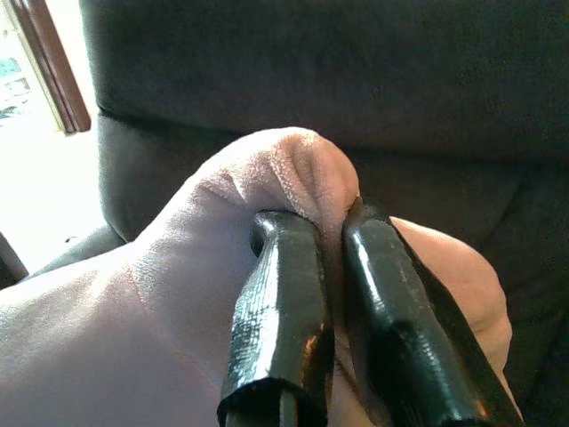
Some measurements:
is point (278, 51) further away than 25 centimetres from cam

yes

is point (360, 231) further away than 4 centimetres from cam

yes

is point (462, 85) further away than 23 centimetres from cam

yes

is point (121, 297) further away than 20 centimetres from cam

no

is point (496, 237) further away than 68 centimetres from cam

no

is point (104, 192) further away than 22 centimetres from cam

yes

